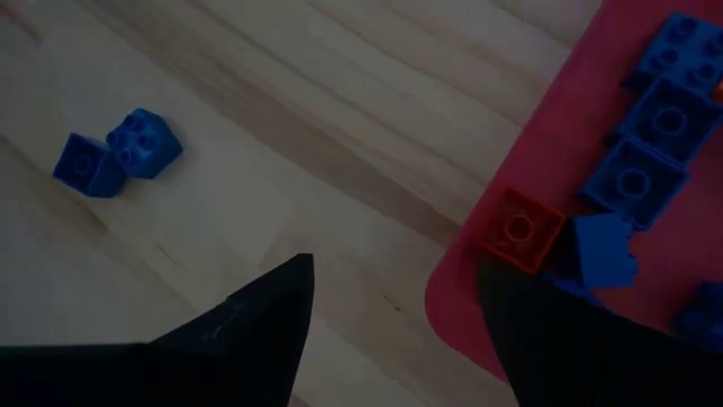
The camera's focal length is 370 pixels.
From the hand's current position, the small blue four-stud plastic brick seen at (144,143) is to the left.
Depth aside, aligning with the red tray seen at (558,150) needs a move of 94 mm right and 14 mm up.
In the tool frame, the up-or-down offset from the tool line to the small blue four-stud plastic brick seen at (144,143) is 12 mm up.
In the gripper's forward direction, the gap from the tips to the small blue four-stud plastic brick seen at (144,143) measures 131 mm.
